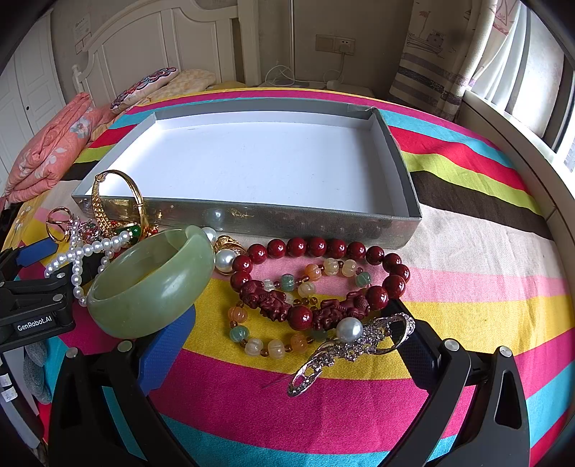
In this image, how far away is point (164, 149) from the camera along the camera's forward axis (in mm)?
214

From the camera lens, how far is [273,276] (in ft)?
0.413

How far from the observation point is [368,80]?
0.805m

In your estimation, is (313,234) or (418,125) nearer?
(313,234)

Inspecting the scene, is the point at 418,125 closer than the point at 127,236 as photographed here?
No

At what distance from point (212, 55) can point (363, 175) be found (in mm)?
1125

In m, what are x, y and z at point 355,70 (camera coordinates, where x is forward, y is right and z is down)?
(0.782, 0.311, -0.776)

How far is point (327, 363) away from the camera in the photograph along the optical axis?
8.6 cm

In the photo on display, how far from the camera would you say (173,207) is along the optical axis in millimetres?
129

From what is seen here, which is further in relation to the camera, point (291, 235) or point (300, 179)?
point (300, 179)

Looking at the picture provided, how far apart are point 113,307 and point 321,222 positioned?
0.109 meters

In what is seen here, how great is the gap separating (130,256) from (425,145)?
0.321 metres

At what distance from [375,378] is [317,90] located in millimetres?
405

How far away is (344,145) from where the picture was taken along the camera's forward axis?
0.204 meters

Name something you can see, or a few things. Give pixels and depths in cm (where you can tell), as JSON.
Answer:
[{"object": "rhinestone brooch", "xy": [352, 345], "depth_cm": 8.6}, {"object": "grey box", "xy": [230, 219], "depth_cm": 13.1}, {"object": "pale green jade bangle", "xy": [150, 283]}, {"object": "striped bedspread", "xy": [467, 259], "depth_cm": 12.8}, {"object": "dark red bead bracelet", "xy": [323, 280]}]

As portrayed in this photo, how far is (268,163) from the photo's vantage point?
0.609ft

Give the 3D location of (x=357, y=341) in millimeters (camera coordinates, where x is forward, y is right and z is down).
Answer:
(86, 30, 45)

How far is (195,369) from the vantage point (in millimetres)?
93
